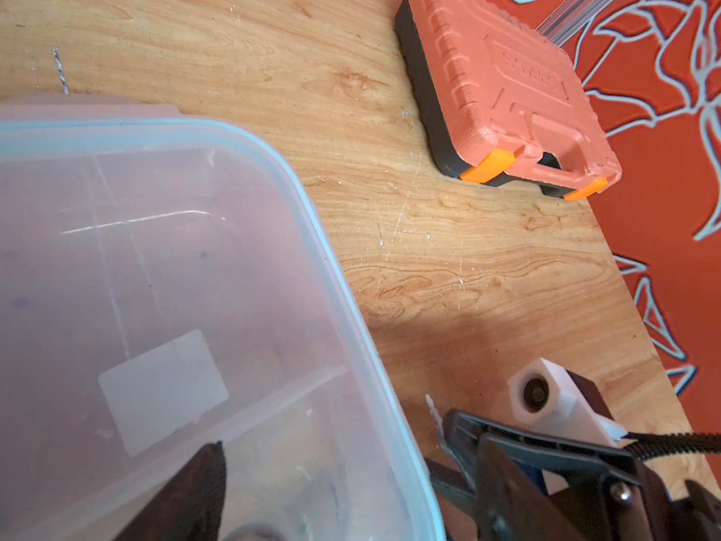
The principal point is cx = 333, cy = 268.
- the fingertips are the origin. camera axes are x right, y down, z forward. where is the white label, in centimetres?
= (-8.0, 0.3, 6.0)
